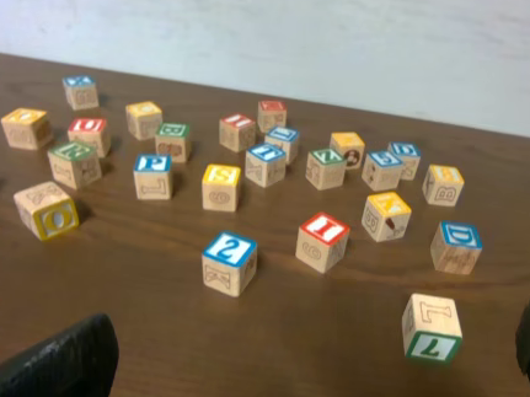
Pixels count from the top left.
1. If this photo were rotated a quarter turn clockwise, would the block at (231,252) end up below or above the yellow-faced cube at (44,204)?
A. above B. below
B. below
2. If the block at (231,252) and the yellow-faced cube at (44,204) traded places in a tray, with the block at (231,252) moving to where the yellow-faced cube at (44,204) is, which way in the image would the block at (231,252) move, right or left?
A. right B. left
B. left
